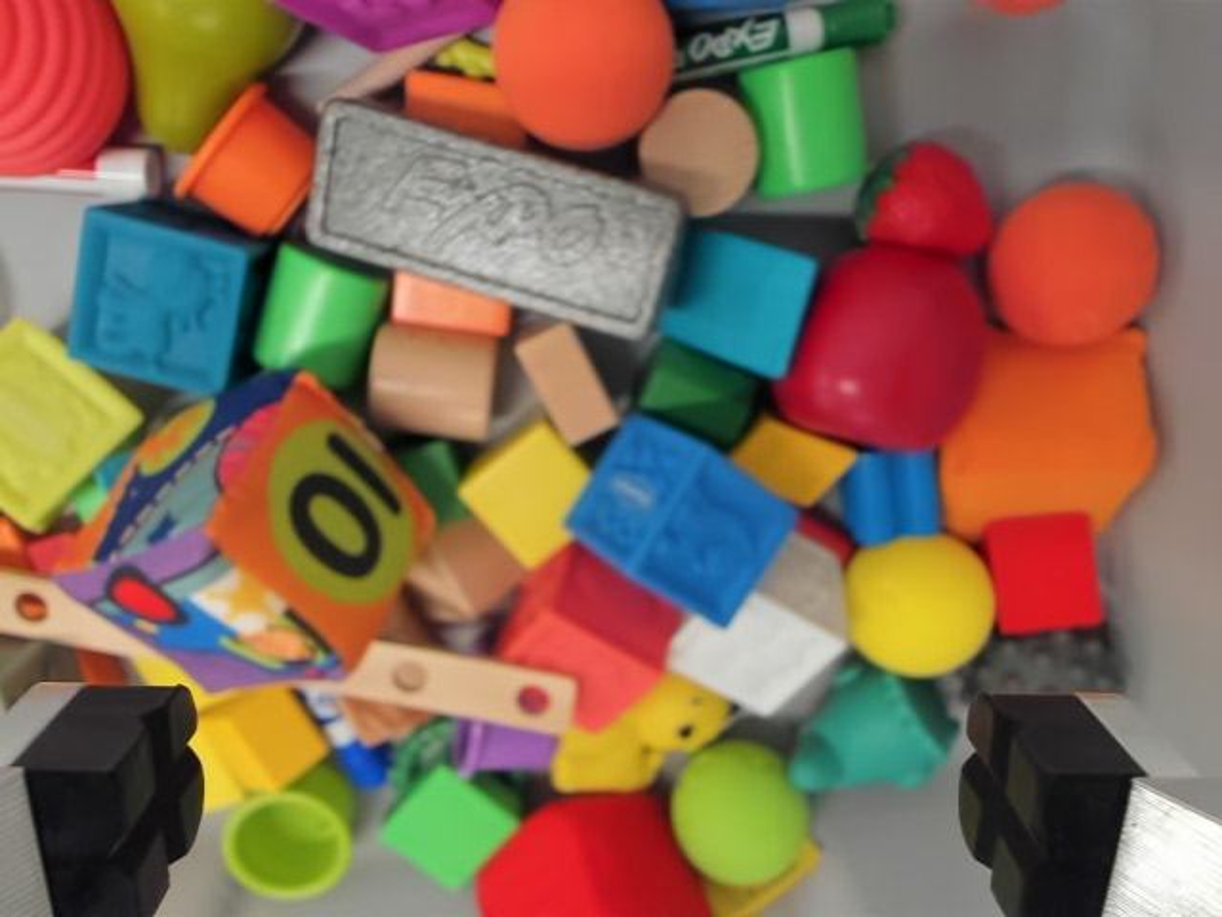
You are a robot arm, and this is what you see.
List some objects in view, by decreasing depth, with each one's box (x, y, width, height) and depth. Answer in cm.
1. lime green cup: [221, 764, 132, 136], 45.5 cm
2. colorful number cube: [382, 764, 139, 124], 43.4 cm
3. colorful number cube: [981, 514, 123, 120], 40.0 cm
4. wooden strip with holes: [0, 569, 577, 165], 39.9 cm
5. blue toy block: [840, 451, 101, 95], 39.1 cm
6. yellow ball: [846, 535, 149, 143], 38.6 cm
7. colorful number cube: [731, 415, 126, 91], 38.4 cm
8. colorful number cube: [498, 544, 182, 186], 37.6 cm
9. orange ball: [989, 183, 172, 163], 35.7 cm
10. blue toy block: [661, 231, 158, 147], 35.5 cm
11. red strawberry toy: [855, 141, 138, 117], 35.4 cm
12. green marker: [676, 0, 221, 82], 35.3 cm
13. colorful number cube: [0, 319, 141, 212], 35.2 cm
14. lime green cup: [739, 48, 130, 151], 34.4 cm
15. red plastic apple: [773, 245, 212, 206], 34.2 cm
16. blue toy block: [567, 415, 229, 212], 34.2 cm
17. blue toy block: [69, 201, 200, 193], 34.2 cm
18. gray whiteboard eraser: [306, 99, 378, 239], 33.1 cm
19. green pear toy: [115, 0, 185, 153], 32.8 cm
20. orange ball: [495, 0, 179, 151], 30.7 cm

